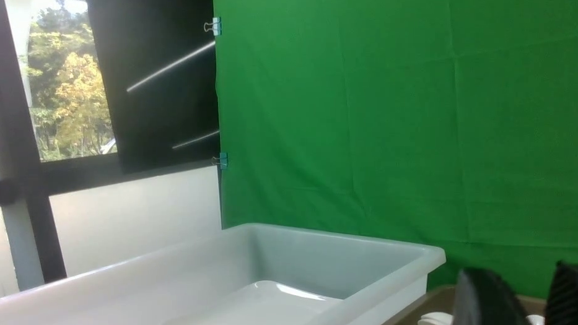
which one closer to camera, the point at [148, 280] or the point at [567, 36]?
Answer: the point at [567, 36]
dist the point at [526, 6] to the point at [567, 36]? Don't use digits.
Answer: sixty-two millimetres
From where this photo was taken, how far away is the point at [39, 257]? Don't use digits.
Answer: one thousand five hundred eighty-two millimetres
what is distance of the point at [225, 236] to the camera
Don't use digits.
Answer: nine hundred sixty-seven millimetres
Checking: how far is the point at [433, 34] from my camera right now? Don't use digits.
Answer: seven hundred sixty-six millimetres
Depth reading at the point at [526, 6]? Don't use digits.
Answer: six hundred seventy-nine millimetres
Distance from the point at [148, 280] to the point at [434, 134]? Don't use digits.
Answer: four hundred seventy-four millimetres
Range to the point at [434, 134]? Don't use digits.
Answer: seven hundred eighty-seven millimetres
